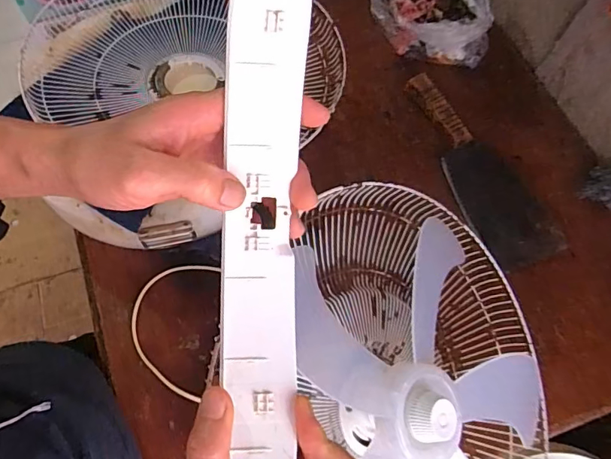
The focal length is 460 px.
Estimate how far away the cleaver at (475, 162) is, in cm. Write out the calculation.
Edge pixels: (406, 84), (541, 260)
Real span ≈ 34.7 cm
Span in the image = √((541 − 406)² + (260 − 84)²) = 222 px
Depth = focal length × real span ÷ span in the image = 460 × 34.7 ÷ 222 = 71.9 cm
